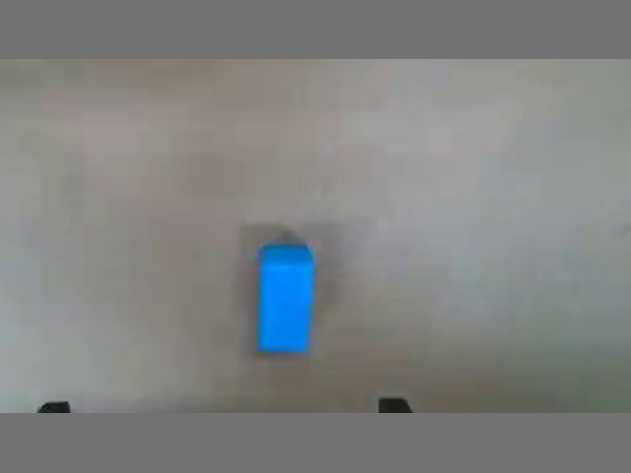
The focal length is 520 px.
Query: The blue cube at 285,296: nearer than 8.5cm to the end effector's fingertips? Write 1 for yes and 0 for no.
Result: 1
